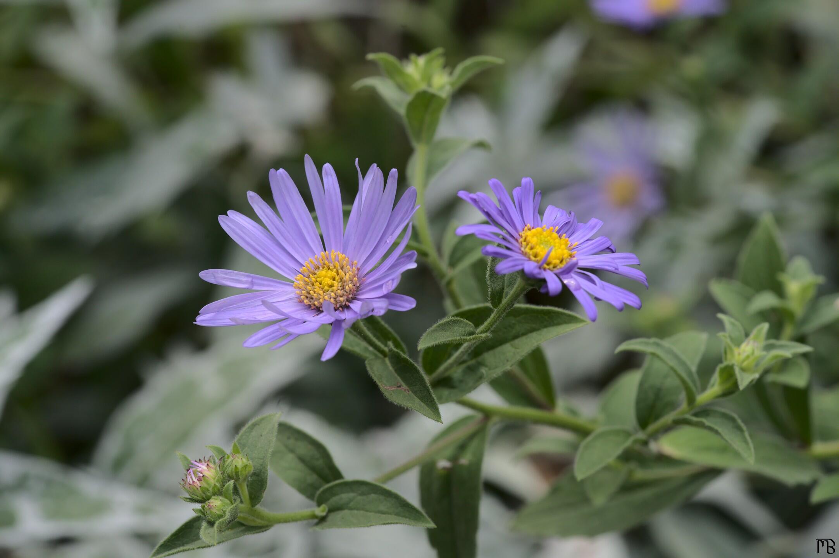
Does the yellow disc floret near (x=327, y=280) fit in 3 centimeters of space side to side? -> Yes.
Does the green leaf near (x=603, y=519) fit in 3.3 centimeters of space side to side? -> Yes.
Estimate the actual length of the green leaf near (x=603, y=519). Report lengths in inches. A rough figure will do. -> 2 inches.
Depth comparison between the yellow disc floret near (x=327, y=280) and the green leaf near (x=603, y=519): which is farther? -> The green leaf.
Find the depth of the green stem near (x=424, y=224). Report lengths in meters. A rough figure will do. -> 0.22 meters.
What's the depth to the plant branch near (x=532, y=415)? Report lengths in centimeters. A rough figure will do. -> 22 centimeters.
